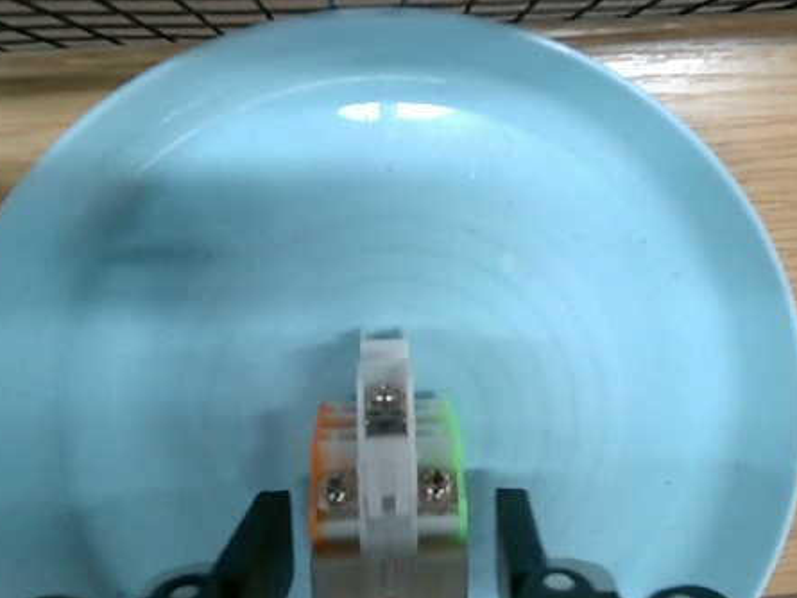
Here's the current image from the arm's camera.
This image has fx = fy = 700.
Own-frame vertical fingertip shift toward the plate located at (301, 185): up
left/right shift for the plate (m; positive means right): -0.019
